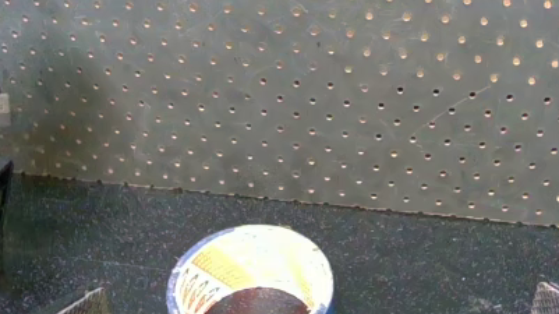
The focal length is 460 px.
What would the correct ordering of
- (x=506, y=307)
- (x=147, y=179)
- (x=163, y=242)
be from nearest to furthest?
(x=506, y=307), (x=163, y=242), (x=147, y=179)

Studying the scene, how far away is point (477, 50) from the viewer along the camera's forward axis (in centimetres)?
29.7

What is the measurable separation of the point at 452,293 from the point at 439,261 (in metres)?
0.031

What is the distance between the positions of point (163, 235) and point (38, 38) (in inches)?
7.42

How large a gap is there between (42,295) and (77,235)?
61 mm

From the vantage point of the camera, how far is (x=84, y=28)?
1.208 feet

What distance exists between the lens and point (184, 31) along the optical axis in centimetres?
34.8

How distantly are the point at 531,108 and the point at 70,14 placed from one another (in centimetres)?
35.1

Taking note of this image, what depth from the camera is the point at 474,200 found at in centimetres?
34.1

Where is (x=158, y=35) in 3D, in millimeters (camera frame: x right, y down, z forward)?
(-91, -92, 355)

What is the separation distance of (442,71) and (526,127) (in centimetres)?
7.3

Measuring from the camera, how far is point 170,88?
37.1 cm

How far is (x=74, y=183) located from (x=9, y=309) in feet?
0.472

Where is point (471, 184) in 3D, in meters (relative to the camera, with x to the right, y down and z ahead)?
(0.147, 0.021, 0.337)

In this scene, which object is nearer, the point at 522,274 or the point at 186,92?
the point at 522,274

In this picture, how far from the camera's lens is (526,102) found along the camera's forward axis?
303mm

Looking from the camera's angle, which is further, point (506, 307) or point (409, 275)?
point (409, 275)

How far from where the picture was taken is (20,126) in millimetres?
424

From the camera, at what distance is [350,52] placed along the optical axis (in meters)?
0.320

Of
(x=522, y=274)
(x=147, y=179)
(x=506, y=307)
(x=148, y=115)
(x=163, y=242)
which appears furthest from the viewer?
(x=147, y=179)

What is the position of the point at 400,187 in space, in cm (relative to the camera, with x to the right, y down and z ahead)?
(9.6, 2.4, 35.3)

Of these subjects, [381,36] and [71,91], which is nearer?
[381,36]

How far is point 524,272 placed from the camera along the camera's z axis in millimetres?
297
